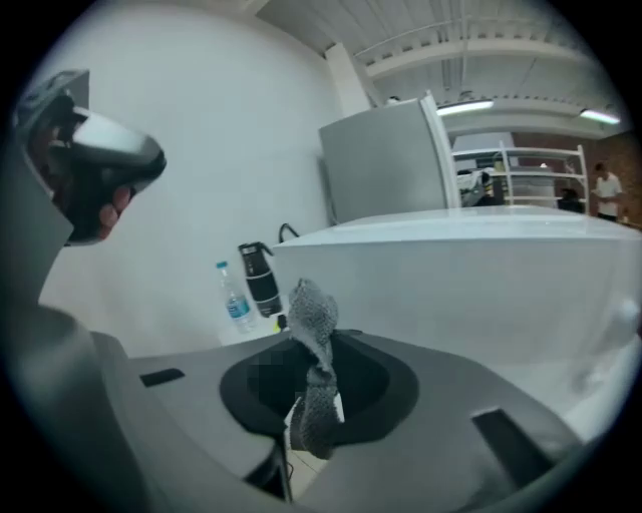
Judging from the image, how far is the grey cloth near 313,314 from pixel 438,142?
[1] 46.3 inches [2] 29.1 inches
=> 2
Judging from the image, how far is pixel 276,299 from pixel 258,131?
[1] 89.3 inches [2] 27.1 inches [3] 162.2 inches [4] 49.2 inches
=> 2
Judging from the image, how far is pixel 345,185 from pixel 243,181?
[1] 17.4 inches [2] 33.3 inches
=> 1
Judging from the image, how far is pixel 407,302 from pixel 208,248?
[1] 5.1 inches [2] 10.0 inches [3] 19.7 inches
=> 3
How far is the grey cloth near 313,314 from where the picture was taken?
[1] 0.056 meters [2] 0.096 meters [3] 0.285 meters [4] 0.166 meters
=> 2
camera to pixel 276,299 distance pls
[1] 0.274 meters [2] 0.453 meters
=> 2
